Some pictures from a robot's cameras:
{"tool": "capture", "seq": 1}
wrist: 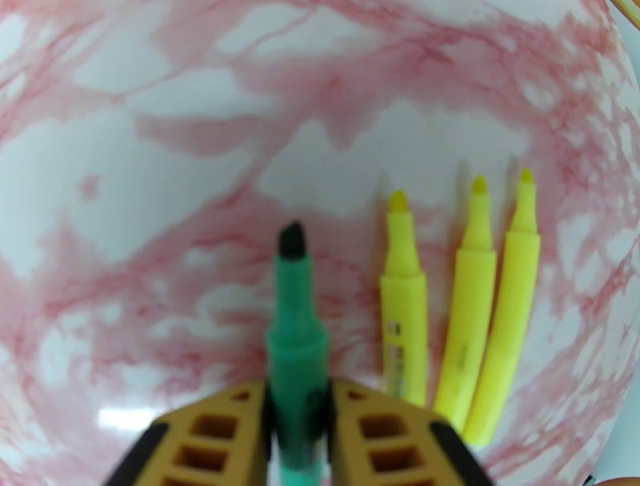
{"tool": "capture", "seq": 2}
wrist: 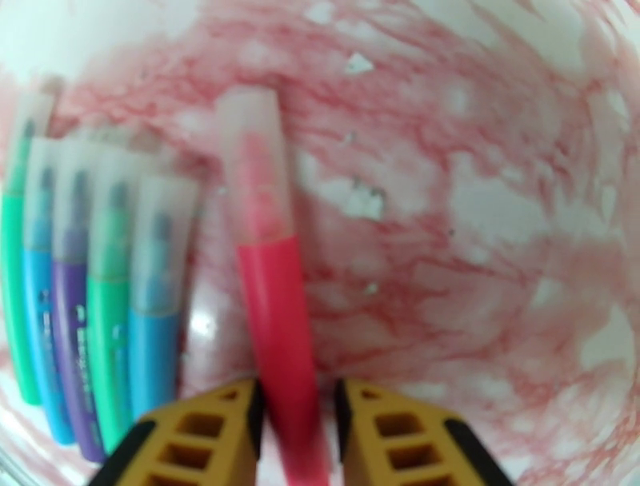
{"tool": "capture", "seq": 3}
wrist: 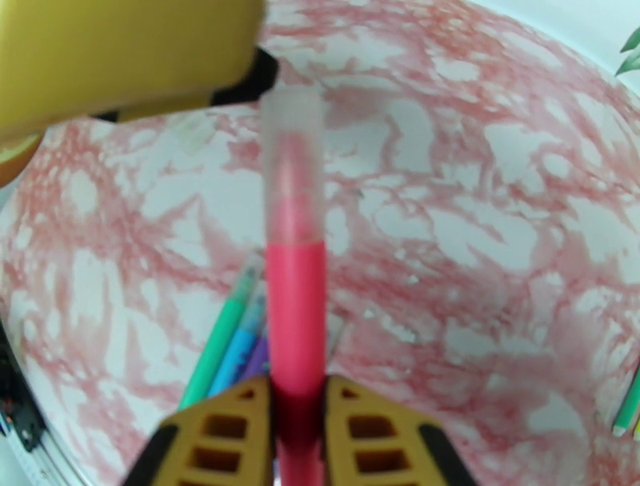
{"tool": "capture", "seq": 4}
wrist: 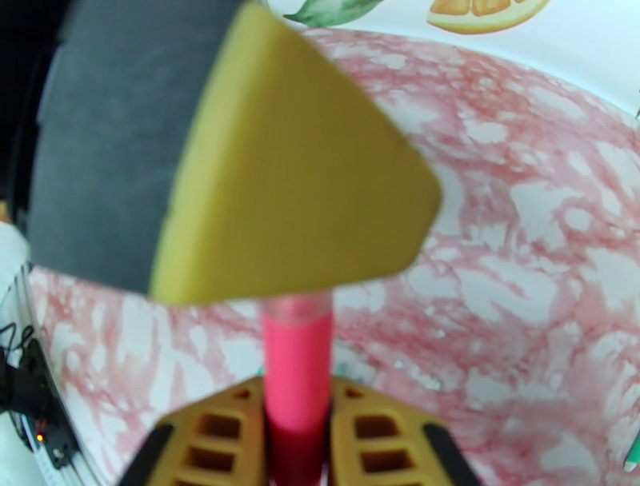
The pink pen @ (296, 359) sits 6.5 centimetres from the camera.
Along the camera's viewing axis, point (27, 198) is 3.7 centimetres out.
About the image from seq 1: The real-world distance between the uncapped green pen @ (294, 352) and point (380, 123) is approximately 7.6 centimetres.
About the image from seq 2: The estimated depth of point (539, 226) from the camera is 8.2 centimetres.
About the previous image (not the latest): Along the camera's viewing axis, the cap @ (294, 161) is 7.6 centimetres out.
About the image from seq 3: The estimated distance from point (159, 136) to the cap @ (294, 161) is 29.3 centimetres.
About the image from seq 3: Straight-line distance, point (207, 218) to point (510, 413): 26.9 centimetres.
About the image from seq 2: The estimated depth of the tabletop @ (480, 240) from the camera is 8.4 centimetres.
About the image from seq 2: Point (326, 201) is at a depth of 8.5 centimetres.
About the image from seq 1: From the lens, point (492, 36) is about 10.8 centimetres away.
